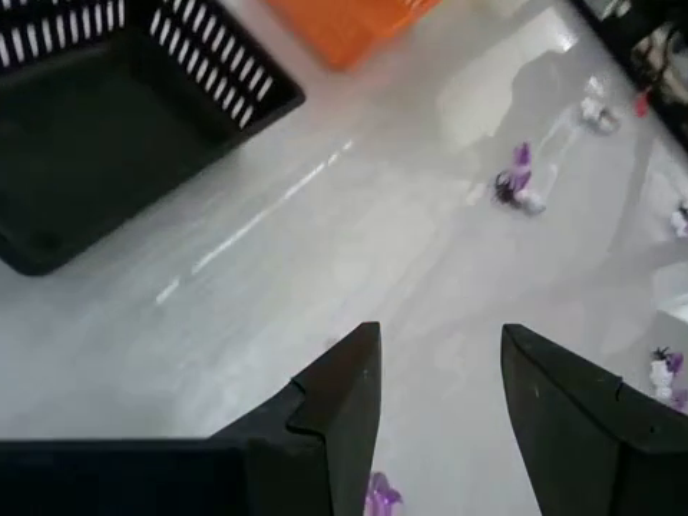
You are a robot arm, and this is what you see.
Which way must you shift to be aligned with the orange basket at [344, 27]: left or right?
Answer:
Left
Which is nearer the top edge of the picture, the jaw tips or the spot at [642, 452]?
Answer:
The jaw tips
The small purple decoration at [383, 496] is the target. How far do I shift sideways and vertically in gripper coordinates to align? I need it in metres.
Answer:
Left 0.020m, down 0.152m
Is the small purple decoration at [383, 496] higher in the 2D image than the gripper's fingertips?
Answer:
No
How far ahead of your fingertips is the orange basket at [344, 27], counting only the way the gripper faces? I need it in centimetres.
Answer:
24.1cm
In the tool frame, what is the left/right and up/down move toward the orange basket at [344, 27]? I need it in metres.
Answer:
Left 0.048m, up 0.097m
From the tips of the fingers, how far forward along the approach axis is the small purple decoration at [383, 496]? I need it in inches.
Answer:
3.9in
